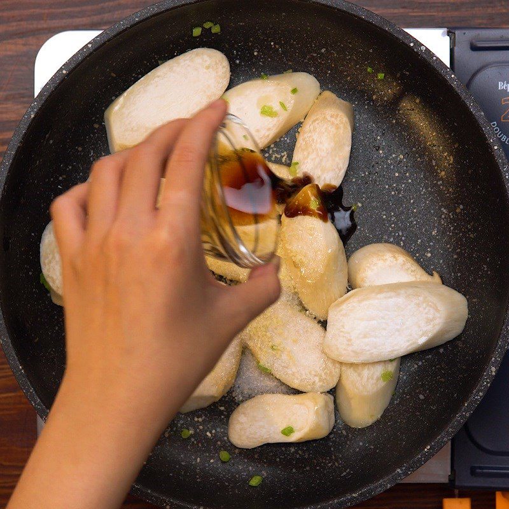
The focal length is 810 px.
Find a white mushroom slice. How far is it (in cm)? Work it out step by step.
Location: (392, 320)
Opposite edges: (325, 336), (466, 305)
Size in pixels = sqrt((466 - 325)^2 + (336 - 305)^2) = 144 px
True size: about 7.5 cm
Depth = focal length * true size / size in pixels = 810 * 7.5 / 144 = 42.2 cm
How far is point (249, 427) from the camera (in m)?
0.425
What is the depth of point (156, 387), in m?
0.287
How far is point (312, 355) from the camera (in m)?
0.428
